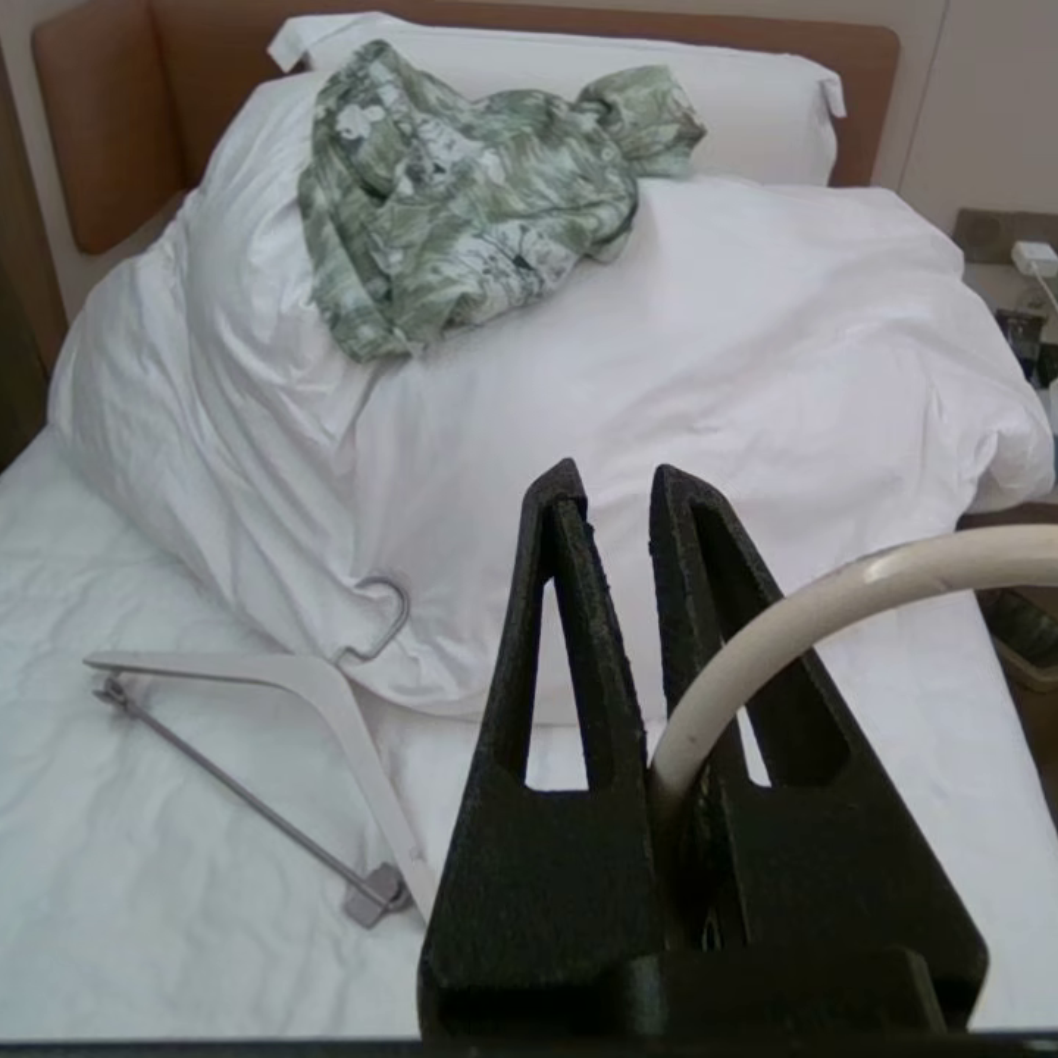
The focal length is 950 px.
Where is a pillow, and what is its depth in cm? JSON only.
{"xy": [642, 382], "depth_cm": 86.5}
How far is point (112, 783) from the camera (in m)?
0.848
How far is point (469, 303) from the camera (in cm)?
81.6
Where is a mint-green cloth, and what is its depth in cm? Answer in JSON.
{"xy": [466, 193], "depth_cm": 85.8}
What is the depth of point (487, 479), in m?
0.843
